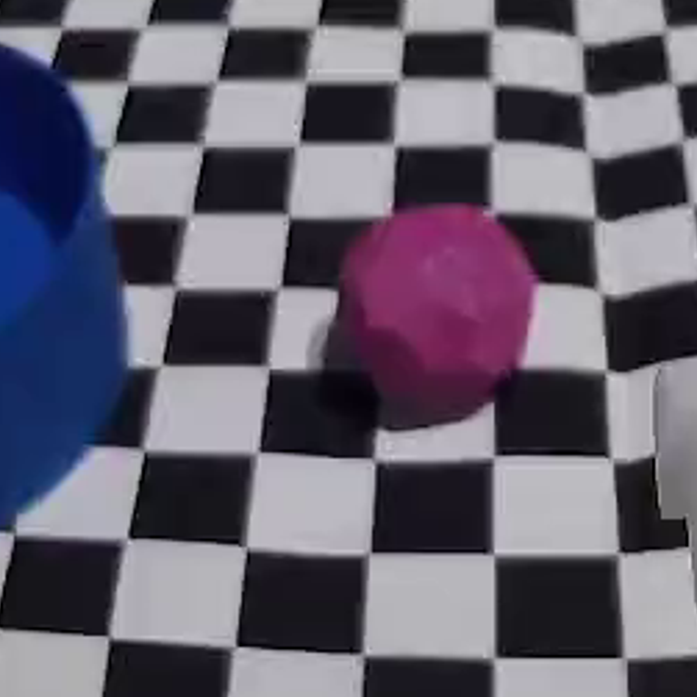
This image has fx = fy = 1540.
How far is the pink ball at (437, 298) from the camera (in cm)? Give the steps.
Real size ~ 3.4 cm
Edge pixels: (429, 411), (444, 206)
Apparent size = sqrt((444 - 429)**2 + (411 - 206)**2) = 206 px
Distance from the camera = focal length * real size / apparent size = 1540 * 3.4 / 206 = 25.4 cm
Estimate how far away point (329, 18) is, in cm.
34.6
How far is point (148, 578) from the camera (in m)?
0.230
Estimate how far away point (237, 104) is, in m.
0.322
